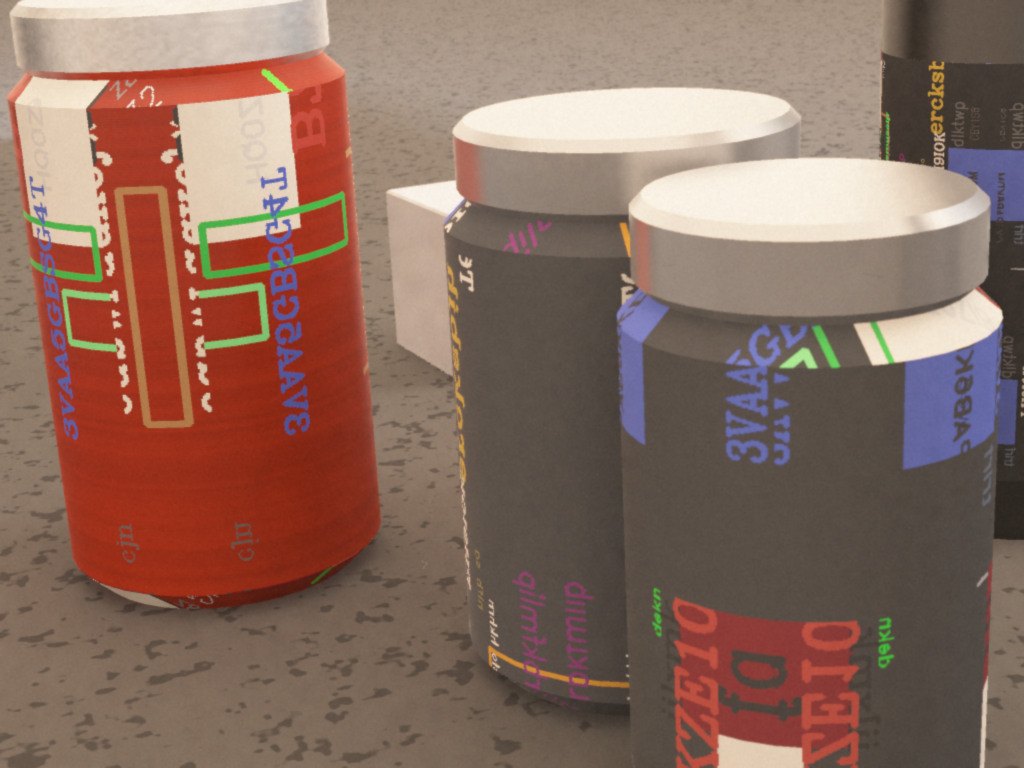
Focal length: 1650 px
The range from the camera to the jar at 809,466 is 242mm.
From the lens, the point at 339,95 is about 371mm away.
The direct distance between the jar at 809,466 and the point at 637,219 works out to 46mm.
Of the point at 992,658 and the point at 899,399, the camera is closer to the point at 899,399.
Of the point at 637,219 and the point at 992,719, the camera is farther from the point at 992,719.
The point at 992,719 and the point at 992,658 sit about 25mm from each other.
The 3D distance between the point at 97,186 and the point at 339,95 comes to 58mm.
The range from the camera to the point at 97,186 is 348mm.
